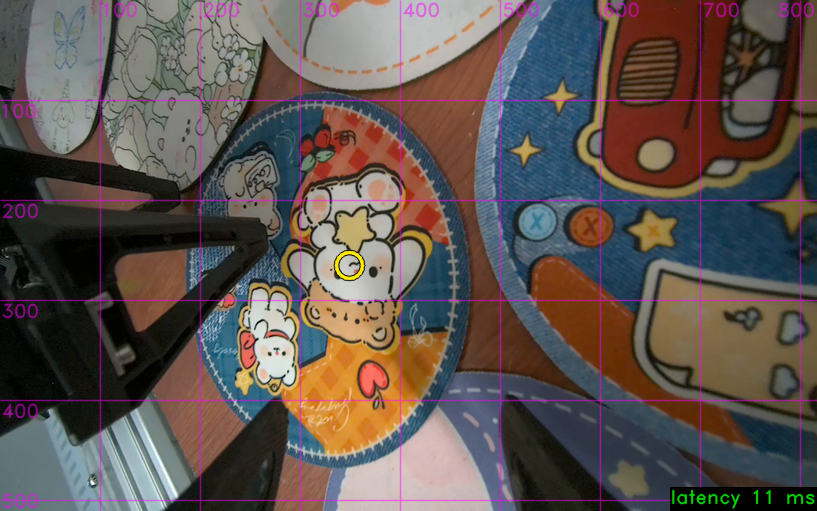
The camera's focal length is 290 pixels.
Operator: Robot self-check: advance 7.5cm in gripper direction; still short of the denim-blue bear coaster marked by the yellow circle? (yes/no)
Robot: no
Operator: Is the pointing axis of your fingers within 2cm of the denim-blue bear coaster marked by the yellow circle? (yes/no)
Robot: no
